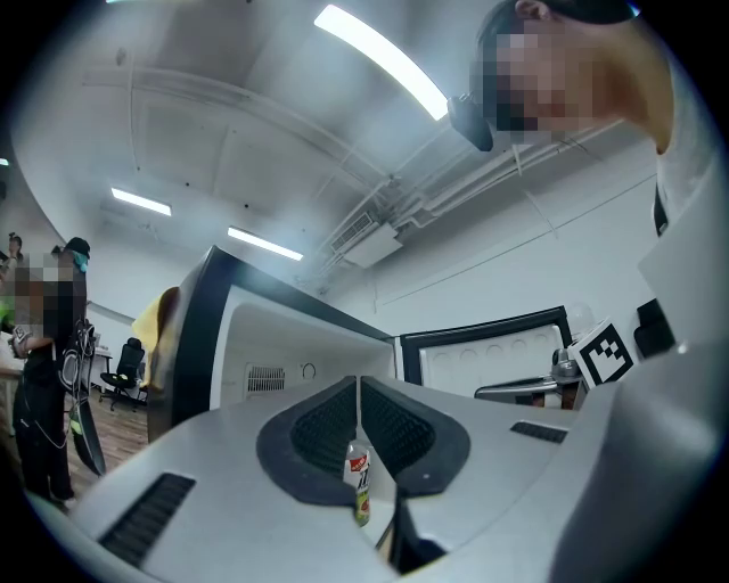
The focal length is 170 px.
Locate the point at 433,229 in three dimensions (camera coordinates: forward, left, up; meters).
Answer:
(2.553, -1.112, 0.990)

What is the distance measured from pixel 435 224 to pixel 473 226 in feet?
2.048

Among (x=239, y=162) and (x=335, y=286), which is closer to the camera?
(x=239, y=162)

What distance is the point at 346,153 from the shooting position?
183.7 cm

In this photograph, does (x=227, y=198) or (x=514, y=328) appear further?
(x=227, y=198)

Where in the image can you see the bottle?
(360, 483)

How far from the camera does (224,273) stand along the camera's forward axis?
98 millimetres

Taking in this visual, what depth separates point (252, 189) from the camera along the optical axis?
210.4 cm

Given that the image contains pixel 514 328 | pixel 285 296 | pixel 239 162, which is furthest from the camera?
pixel 239 162

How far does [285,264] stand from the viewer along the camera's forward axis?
3.735m

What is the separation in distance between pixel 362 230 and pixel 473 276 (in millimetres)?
1613

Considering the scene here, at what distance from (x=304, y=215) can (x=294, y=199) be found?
1.160 feet

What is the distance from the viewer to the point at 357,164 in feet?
6.507

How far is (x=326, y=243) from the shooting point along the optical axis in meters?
2.748

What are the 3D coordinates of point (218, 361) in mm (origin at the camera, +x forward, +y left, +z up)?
(83, 91, -44)

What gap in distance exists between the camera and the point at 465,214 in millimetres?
2177

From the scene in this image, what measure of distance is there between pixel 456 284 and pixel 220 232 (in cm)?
413.6

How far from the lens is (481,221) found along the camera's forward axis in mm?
1974
